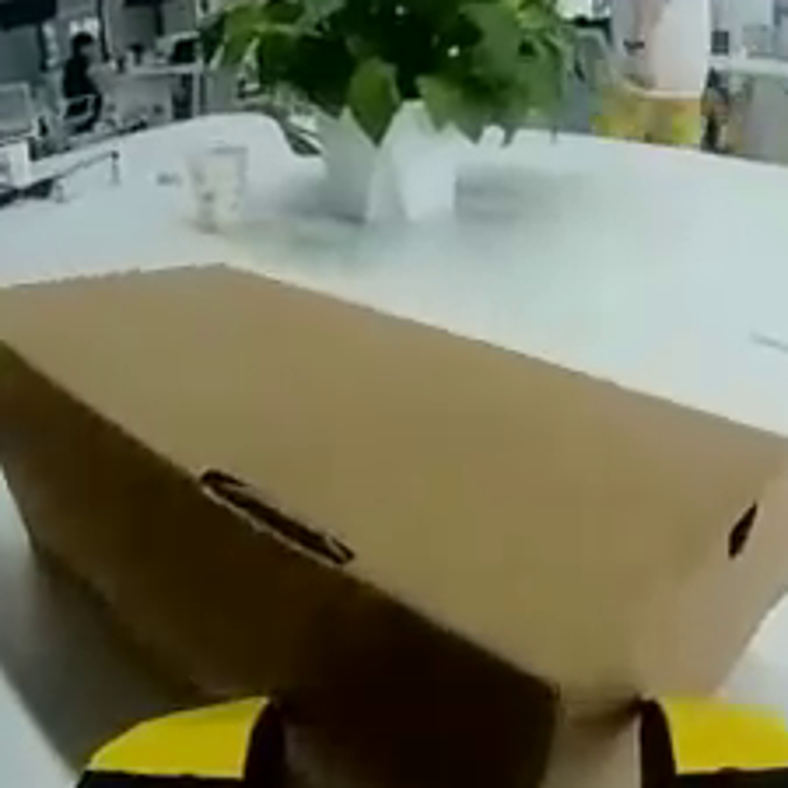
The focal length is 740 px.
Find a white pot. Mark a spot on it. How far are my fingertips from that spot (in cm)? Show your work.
Where the fingertips would meet: pixel (511, 685), depth ≈ 12.8 cm
White pot: pixel (397, 183), depth ≈ 73.0 cm
Forward = object depth - fingertip depth = 73.0 - 12.8 = 60.2 cm
Right of the fingertips ≈ -6.5 cm
Down from the fingertips ≈ -25.9 cm
Distance = sqrt(forward^2 + right^2 + down^2) = sqrt(60.2^2 + (-6.5)^2 + (-25.9)^2) = 65.9 cm
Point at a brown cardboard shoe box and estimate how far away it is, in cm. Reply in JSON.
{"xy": [436, 537], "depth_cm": 12.5}
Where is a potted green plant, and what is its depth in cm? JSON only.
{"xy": [422, 43], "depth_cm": 62.5}
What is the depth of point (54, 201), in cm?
102.6
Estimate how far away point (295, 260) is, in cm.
66.6
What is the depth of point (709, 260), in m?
0.624
